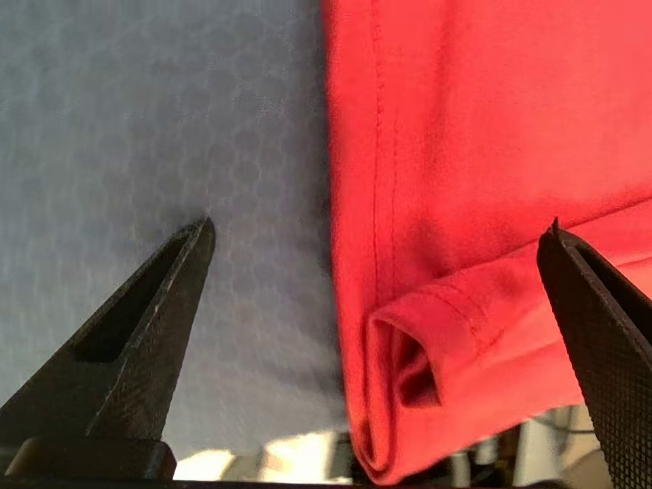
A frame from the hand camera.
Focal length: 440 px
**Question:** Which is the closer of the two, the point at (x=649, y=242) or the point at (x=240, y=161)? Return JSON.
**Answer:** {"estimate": "point at (x=240, y=161)"}

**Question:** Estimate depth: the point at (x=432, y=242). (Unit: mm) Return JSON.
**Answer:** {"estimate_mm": 136}

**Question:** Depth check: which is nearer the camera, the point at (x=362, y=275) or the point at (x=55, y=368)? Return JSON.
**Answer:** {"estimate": "point at (x=55, y=368)"}

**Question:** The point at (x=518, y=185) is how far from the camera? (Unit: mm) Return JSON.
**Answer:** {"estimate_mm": 141}

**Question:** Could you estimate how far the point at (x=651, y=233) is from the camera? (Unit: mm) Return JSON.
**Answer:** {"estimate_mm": 154}

